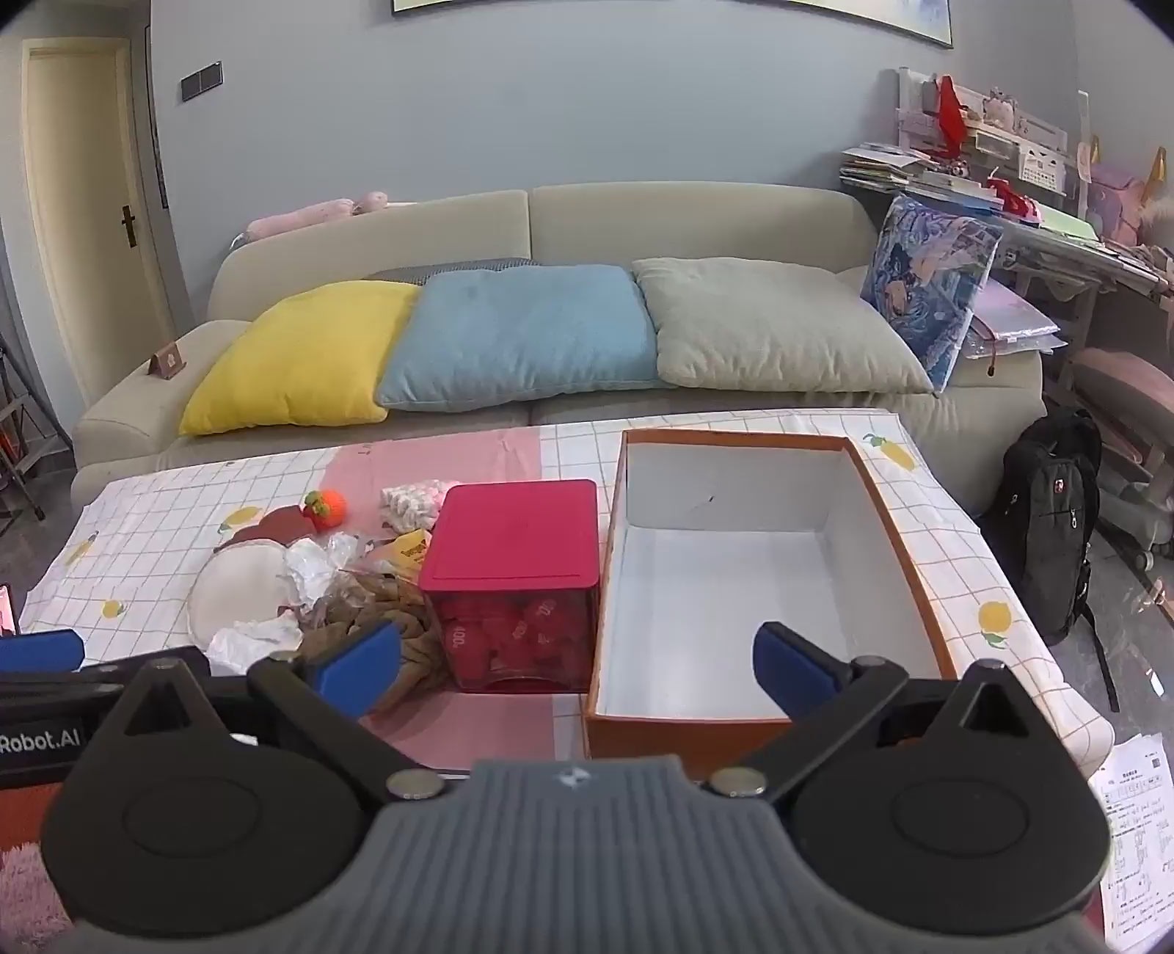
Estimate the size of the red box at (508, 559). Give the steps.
Real size ≈ 16.1 cm
Edges: (508, 483), (510, 691)
Size in pixels = √((510 − 508)² + (691 − 483)²) = 208 px
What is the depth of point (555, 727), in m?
0.376
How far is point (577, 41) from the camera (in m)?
1.132
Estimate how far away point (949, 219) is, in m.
0.726
